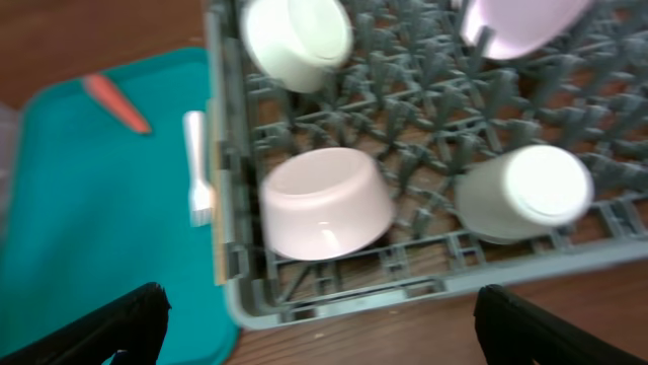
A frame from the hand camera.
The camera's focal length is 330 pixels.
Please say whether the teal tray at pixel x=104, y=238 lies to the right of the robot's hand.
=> No
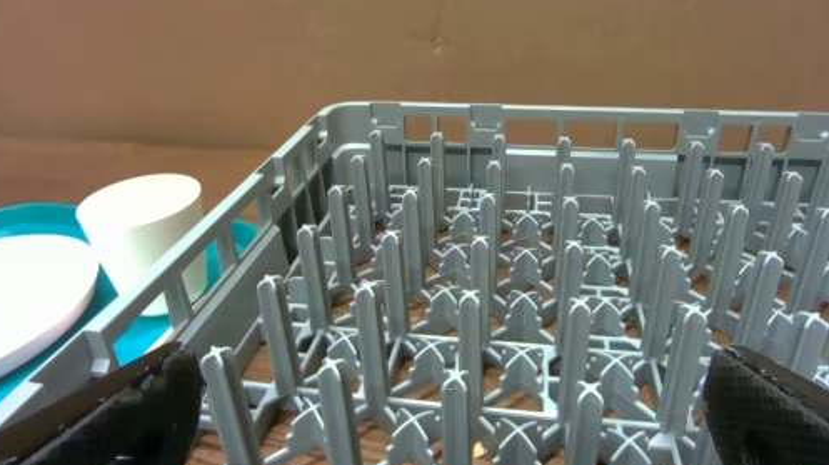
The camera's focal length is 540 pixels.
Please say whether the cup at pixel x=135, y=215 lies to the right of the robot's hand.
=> No
